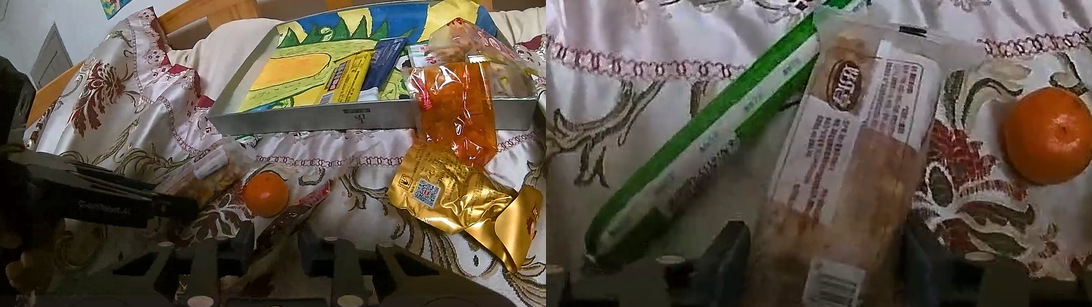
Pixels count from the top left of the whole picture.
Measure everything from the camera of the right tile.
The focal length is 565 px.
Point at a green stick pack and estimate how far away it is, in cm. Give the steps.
Location: (714, 141)
Opposite edges: (687, 124), (725, 162)
Span in the image = √((725 − 687)² + (162 − 124)²) = 54 px
True span ≈ 1.8 cm
Depth = focal length × true span ÷ span in the image = 565 × 1.8 ÷ 54 = 18.8 cm
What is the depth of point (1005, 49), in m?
0.22
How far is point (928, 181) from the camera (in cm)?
18.6
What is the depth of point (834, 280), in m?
0.14
